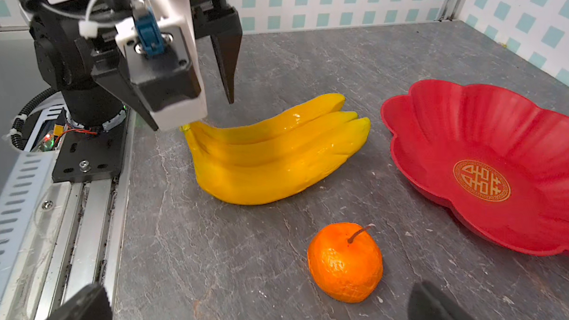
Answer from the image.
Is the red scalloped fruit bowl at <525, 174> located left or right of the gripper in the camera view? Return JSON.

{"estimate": "right"}

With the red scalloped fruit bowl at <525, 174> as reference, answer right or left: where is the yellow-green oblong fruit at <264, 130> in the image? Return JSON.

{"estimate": "left"}

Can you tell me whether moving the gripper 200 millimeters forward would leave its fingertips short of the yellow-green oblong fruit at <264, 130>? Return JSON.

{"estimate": true}

